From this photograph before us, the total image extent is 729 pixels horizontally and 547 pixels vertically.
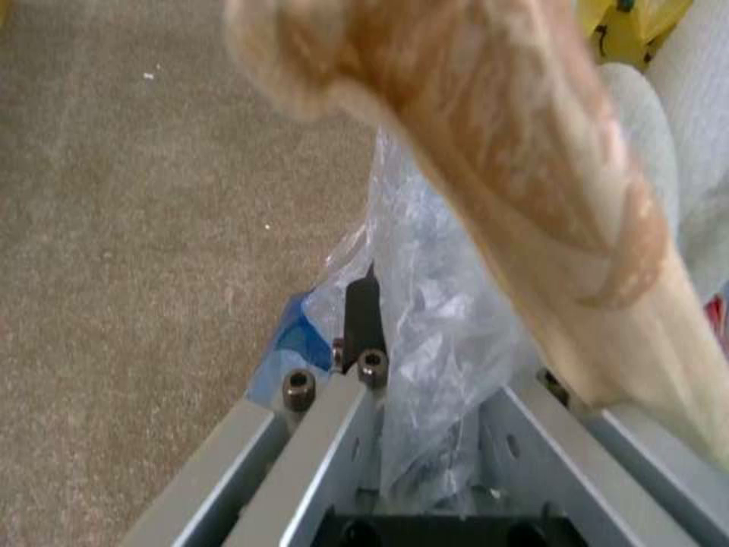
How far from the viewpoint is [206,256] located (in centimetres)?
39.5

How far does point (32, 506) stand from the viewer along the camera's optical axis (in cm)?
27.1

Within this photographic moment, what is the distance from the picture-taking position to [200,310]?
36.8 cm

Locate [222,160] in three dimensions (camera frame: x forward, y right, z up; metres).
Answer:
(0.457, -0.174, 0.107)

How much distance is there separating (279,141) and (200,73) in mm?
141

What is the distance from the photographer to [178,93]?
48.8cm

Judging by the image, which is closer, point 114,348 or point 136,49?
point 114,348

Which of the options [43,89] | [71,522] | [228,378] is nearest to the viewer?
[71,522]

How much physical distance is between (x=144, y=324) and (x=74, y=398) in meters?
0.069

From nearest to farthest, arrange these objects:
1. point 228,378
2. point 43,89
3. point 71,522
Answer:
point 71,522 < point 228,378 < point 43,89

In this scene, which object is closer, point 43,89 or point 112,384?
point 112,384

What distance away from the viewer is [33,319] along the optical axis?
1.069 ft

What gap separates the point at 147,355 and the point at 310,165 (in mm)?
258

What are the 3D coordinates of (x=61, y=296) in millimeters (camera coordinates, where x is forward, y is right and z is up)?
(340, -280, -15)

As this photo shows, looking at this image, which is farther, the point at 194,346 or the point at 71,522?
the point at 194,346

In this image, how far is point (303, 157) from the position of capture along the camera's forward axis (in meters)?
0.492

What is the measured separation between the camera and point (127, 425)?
0.308m

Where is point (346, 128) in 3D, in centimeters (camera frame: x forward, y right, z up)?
(53.8, -2.4, 16.0)

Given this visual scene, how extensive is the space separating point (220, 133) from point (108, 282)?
0.197 meters

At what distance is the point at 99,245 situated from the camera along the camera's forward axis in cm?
37.1

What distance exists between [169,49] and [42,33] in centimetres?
14.9

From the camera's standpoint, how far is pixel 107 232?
1.242ft

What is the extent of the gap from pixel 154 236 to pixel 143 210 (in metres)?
0.030
